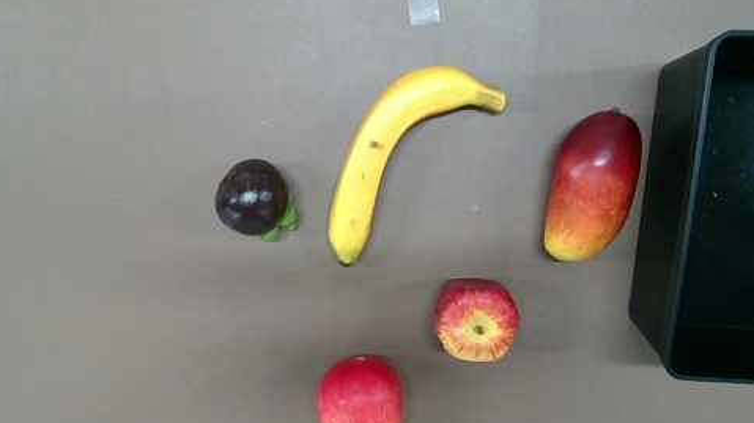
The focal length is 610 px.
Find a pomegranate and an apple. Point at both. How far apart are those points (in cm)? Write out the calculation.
Pomegranate: pixel (359, 400), depth ≈ 49.7 cm
Apple: pixel (474, 308), depth ≈ 47.2 cm
Offset in the image plane ≈ 11.7 cm
Depth offset = 49.7 - 47.2 = 2.5 cm
Straight-line distance = √(offset in the image plane² + depth offset²) = √(11.7² + 2.5²) = 12.0 cm
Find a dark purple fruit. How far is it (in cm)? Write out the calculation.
Location: (254, 203)
Opposite edges: (255, 159), (255, 235)
Size in the image = 235 - 159 = 76 px
Real size ≈ 6.1 cm
Depth = focal length × real size / size in the image = 610 × 6.1 / 76 = 49.0 cm
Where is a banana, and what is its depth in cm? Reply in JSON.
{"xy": [428, 91], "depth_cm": 47.2}
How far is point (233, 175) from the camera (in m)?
0.489
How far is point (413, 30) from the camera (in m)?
0.496
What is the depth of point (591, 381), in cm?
54.3
